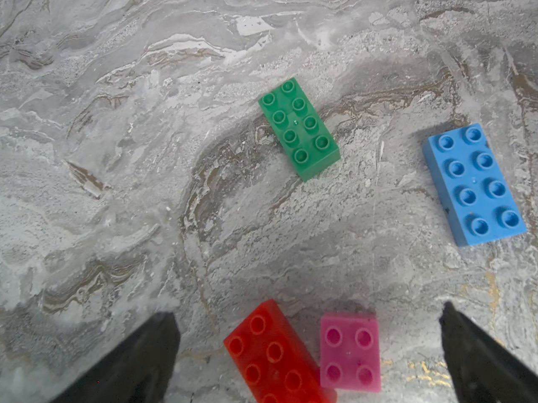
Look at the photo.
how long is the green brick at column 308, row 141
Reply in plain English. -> It comes to about 6.7 centimeters.
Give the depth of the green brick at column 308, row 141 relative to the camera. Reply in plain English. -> Roughly 19.2 centimeters from the viewpoint.
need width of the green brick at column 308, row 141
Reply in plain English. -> roughly 3.1 centimeters
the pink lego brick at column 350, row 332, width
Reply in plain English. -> 3.1 centimeters wide.
